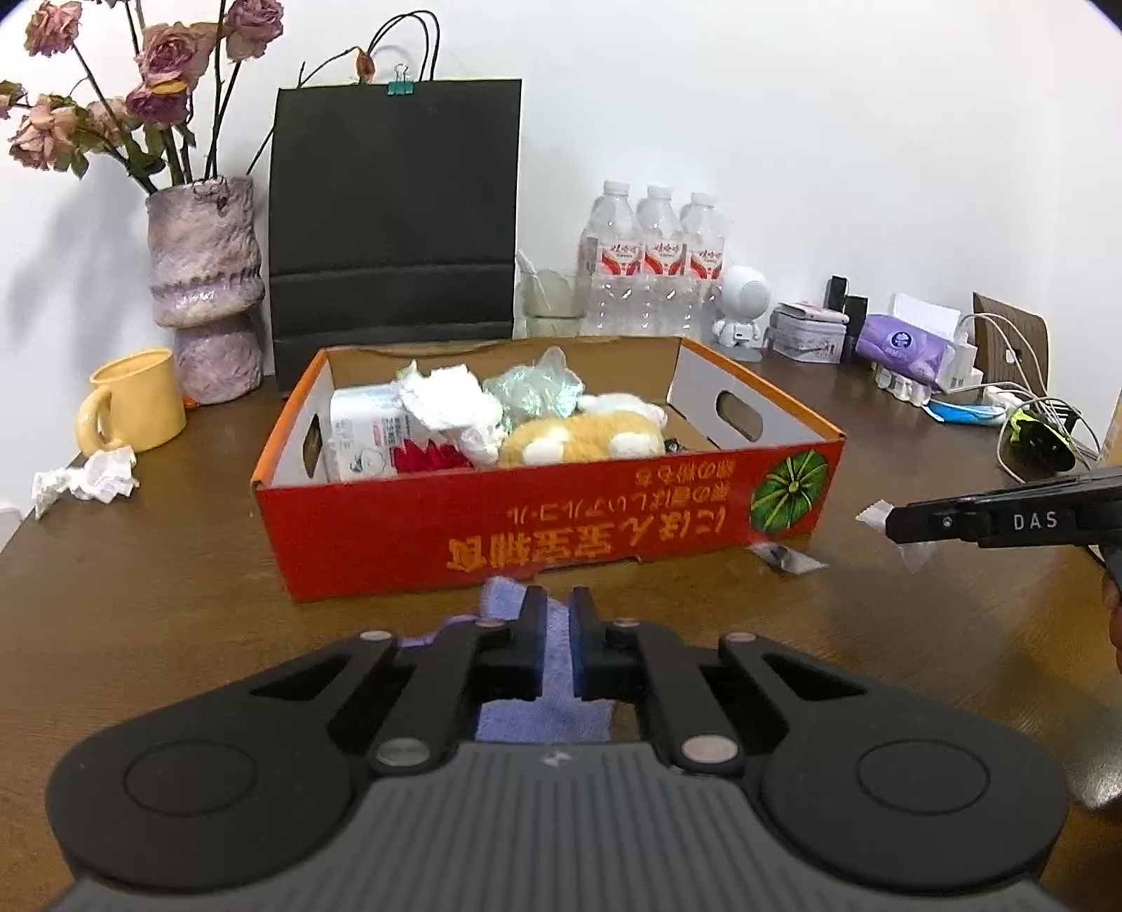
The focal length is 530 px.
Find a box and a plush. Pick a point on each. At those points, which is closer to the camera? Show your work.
Box: at (754, 476), depth ≈ 27.9 cm
Plush: at (590, 435), depth ≈ 31.2 cm
Compare the depths: 27.9 < 31.2
Closer to the camera: box
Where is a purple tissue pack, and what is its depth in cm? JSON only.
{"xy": [894, 343], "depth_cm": 60.8}
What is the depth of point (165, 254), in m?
0.38
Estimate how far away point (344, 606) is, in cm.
24.5
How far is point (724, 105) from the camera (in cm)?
58.7
